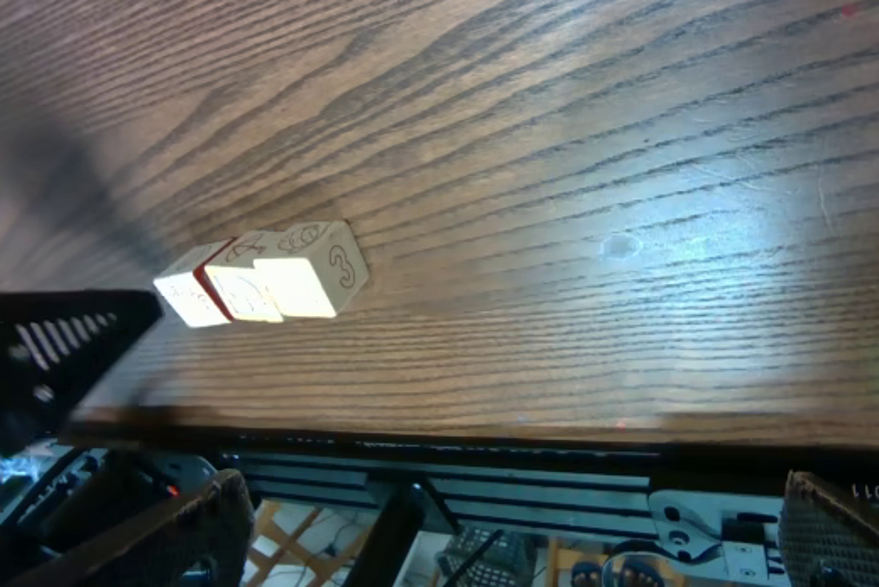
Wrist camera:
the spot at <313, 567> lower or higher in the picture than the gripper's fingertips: lower
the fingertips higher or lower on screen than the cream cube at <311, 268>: lower
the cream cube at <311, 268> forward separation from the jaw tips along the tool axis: 0.129 m
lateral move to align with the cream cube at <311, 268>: 0.080 m left
